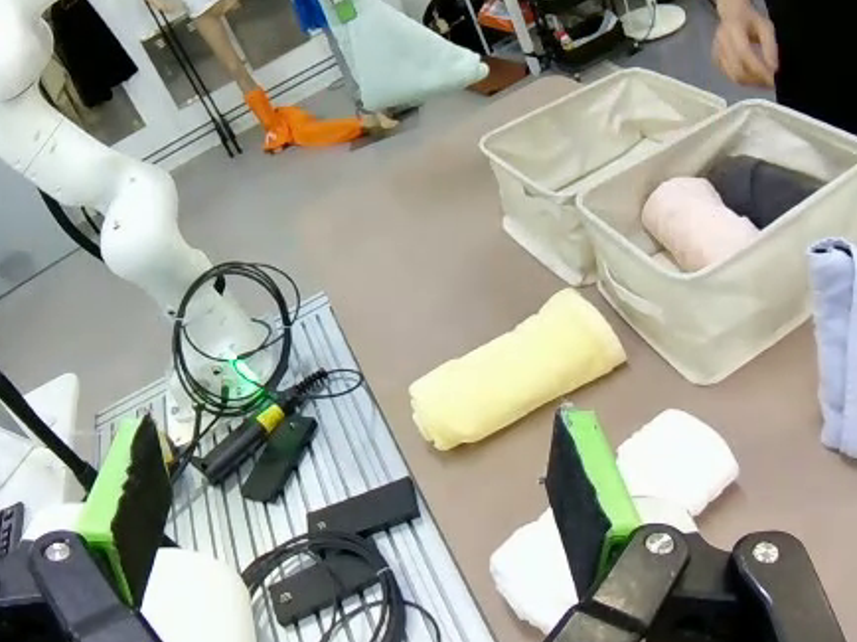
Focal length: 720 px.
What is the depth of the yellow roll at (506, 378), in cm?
72.7
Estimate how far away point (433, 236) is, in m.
1.073
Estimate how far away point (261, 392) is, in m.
1.122
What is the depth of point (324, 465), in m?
0.976
